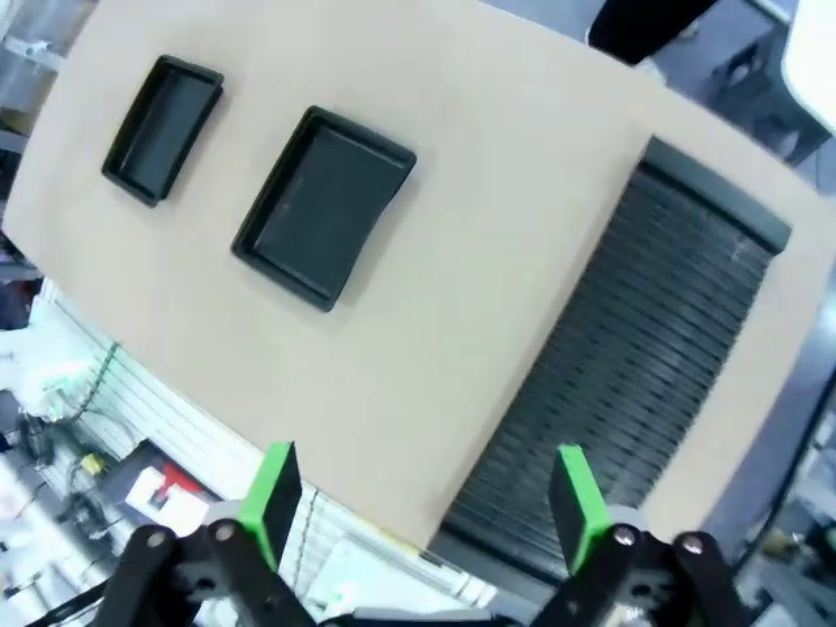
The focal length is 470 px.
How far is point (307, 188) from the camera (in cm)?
49.7
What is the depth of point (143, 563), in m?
0.078
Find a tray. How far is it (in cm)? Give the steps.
Location: (337, 173)
Opposite edges: (277, 282), (365, 128)
Span in pixels = sqrt((365 - 277)^2 + (282 - 128)^2) = 177 px
Real span ≈ 18.7 cm
Depth = focal length * real span / span in pixels = 470 * 18.7 / 177 = 49.7 cm
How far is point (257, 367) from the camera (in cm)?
52.3
